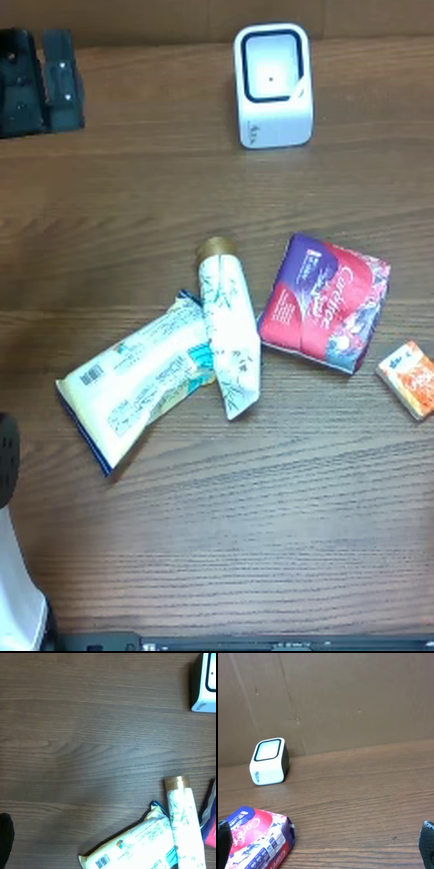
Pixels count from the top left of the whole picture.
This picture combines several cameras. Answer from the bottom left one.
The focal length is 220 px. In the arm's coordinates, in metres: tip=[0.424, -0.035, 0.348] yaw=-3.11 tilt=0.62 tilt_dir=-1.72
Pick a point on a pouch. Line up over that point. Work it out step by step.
Pouch: at (133, 845)
Going straight down, the gripper lands at: (100, 791)
Gap right in the picture ≈ 0.061 m
Gap up in the picture ≈ -0.096 m
Picture right, in the arm's axes = (cos(yaw), sin(yaw)) = (cos(-3.11), sin(-3.11)) = (-1.000, -0.032)
Picture up, in the arm's axes = (-sin(yaw), cos(yaw)) = (0.032, -1.000)
Move = gap right · picture right + gap up · picture up = 0.061 · (-1.000, -0.032) + (-0.096) · (0.032, -1.000) = (-0.064, 0.094) m
Goal = tip + move = (0.424, -0.035) + (-0.064, 0.094) = (0.360, 0.059) m
Distance to move = √((-0.064)² + 0.094²) = 0.114 m
Lined up before the move (within 0.02 m)? 0.114 ≥ 0.02, so no
